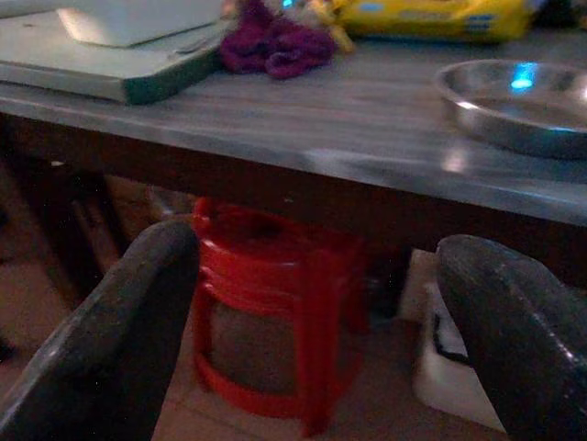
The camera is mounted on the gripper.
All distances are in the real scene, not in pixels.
**Question:** Can you measure pixel (454, 265) to pixel (226, 359)? Roughly is fine.
**Answer:** 91 centimetres or so.

**Question:** Report the depth value at the bowl at pixel (517, 102). Roughly is fine.
**Answer:** Its depth is about 34 centimetres.

**Question:** In this photo, does pixel (203, 104) lie less than 50 centimetres from the point the shot was taken from?
**Answer:** Yes

**Question:** Is the distance from the camera to pixel (140, 276) smaller than the distance from the camera to pixel (228, 146)?
**Answer:** Yes

**Question:** Could you check if pixel (502, 262) is closer to the camera than 10 centimetres?
**Answer:** Yes

**Question:** From pixel (502, 262), how far is the bowl at pixel (517, 102)? Roughly is fine.
**Answer:** Around 33 centimetres, point to point.

**Question:** How long would a straight line from pixel (203, 104) to pixel (228, 146) be? Roughly is fine.
**Answer:** Around 9 centimetres, point to point.

